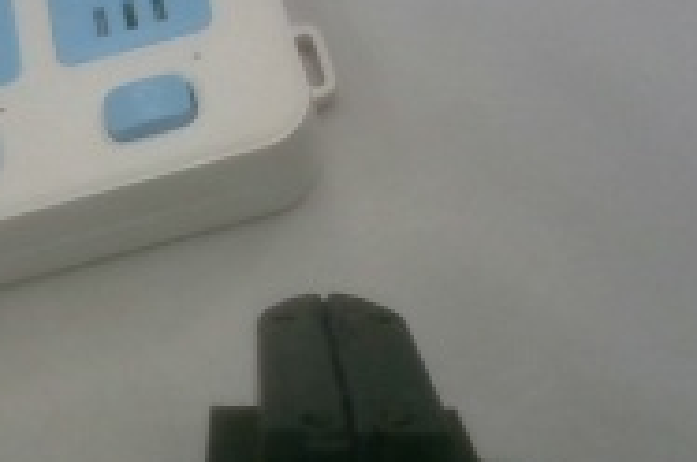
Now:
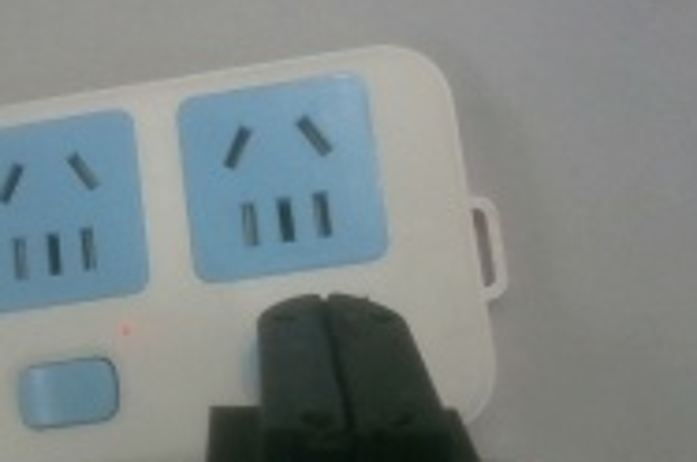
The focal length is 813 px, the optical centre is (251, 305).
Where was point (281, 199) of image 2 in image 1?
[125, 2]
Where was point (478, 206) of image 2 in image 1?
[305, 32]
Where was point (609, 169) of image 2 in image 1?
[412, 1]
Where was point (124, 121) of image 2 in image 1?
out of view
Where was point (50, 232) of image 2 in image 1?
out of view
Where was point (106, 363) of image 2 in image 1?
out of view
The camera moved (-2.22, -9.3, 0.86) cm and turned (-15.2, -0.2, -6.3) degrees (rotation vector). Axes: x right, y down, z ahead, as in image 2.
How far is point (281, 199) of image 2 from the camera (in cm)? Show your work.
In image 1: (125, 2)
Lens distortion: small
With the camera's turn undone = (125, 2) rotated by (15.2, 0.2, 6.3) degrees = (161, -292)
Shift in y = -292 − 199 = -491 px
Pixels from centre = -292 − 305 = -597 px
Depth = (focal length × move down − pixels from centre × move ahead) / shift = (813 × (-9.3) − (-597) × 0.86) / (-491) = (-7560.9 − (-513.42)) / (-491) = -7047.48 / (-491) = 14.4 cm
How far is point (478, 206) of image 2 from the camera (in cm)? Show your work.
In image 1: (305, 32)
Lens distortion: small
With the camera's turn undone = (305, 32) rotated by (15.2, 0.2, 6.3) degrees = (362, -229)
Shift in y = -229 − 206 = -435 px
Pixels from centre = -229 − 305 = -534 px
Depth = (focal length × move down − pixels from centre × move ahead) / shift = (813 × (-9.3) − (-534) × 0.86) / (-435) = (-7560.9 − (-459.24)) / (-435) = -7101.66 / (-435) = 16.3 cm
